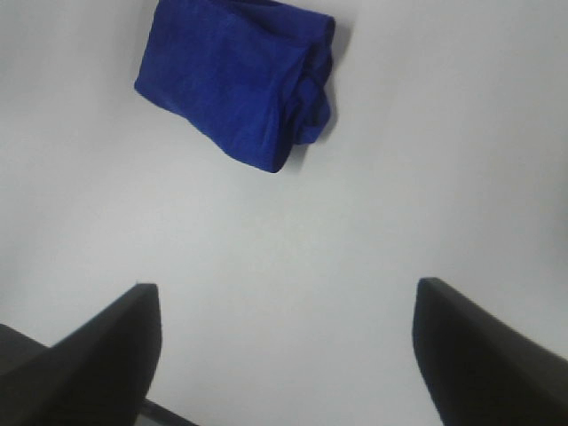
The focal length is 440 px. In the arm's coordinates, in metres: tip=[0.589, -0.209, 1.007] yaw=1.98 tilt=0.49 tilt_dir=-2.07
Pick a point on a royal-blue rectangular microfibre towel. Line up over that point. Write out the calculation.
Royal-blue rectangular microfibre towel: at (241, 67)
Spot straight below the gripper: (374, 241)
Error right in the picture ≈ -0.100 m
Error up in the picture ≈ 0.138 m
Picture right, in the arm's axes = (cos(yaw), sin(yaw)) = (cos(1.98), sin(1.98)) = (-0.398, 0.917)
Picture up, in the arm's axes = (-sin(yaw), cos(yaw)) = (-0.917, -0.398)
Move = error right × picture right + error up × picture up = -0.100 × (-0.398, 0.917) + 0.138 × (-0.917, -0.398) = (-0.087, -0.147) m
Goal = tip + move = (0.589, -0.209) + (-0.087, -0.147) = (0.502, -0.356) m
Distance to move = √((-0.087)² + (-0.147)²) = 0.171 m
Lined up before the move (within 0.02 m)? 0.171 ≥ 0.02, so no
